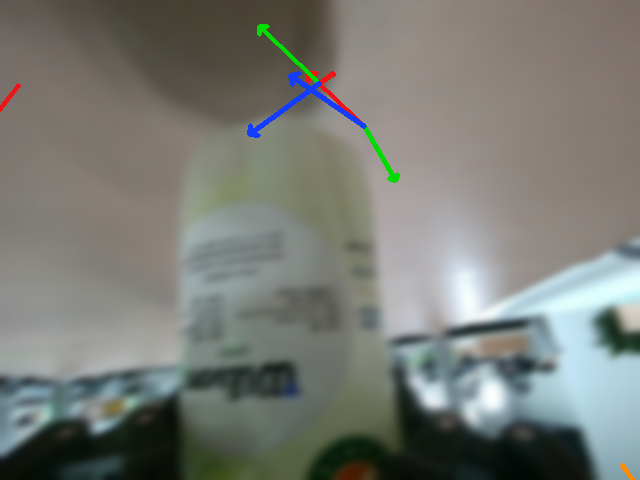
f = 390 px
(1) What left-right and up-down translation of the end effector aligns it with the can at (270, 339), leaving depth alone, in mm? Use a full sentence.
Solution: To face the can at (270, 339) head-on, the hand should translate 4mm to the left and 41mm up.
